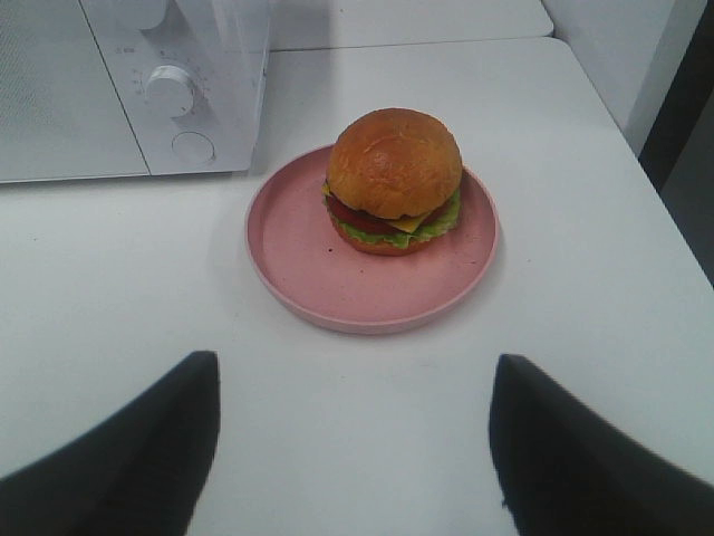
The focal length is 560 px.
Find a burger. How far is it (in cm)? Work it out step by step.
Pixel: (395, 168)
Edge pixels: (386, 255), (398, 108)
Span in the image = √((398 − 386)² + (255 − 108)²) = 147 px
Actual span ≈ 11.2 cm
Depth = focal length × actual span / span in the image = 560 × 11.2 / 147 = 42.7 cm
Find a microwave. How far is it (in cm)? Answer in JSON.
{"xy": [119, 88], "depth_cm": 43.5}
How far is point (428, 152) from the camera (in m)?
0.389
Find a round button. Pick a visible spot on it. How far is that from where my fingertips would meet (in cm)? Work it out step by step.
Where the fingertips would meet: at (358, 393), depth ≈ 12.0 cm
Round button: at (192, 147), depth ≈ 47.9 cm
Ahead = object depth − fingertip depth = 47.9 − 12.0 = 35.9 cm
Right of the fingertips ≈ -14.1 cm
Down from the fingertips ≈ -11.7 cm
Straight-line distance = √(ahead² + right² + down²) = √(35.9² + (-14.1)² + (-11.7)²) = 40.3 cm
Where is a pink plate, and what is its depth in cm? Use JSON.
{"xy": [343, 289], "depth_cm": 43.3}
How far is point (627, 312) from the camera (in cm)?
41.5
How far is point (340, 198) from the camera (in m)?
0.418
